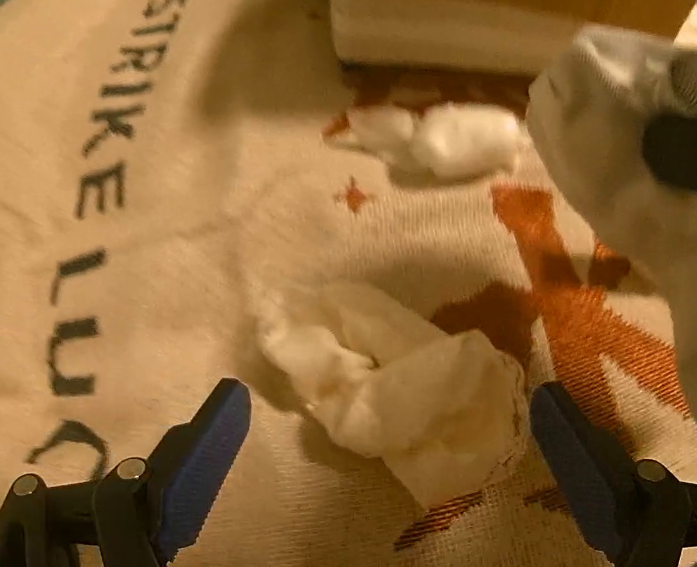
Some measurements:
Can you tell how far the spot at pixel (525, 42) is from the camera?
around 17.7 cm

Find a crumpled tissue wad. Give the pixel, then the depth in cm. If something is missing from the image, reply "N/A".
(393, 381), 12.0 cm

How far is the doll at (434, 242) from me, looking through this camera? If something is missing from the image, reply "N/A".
N/A

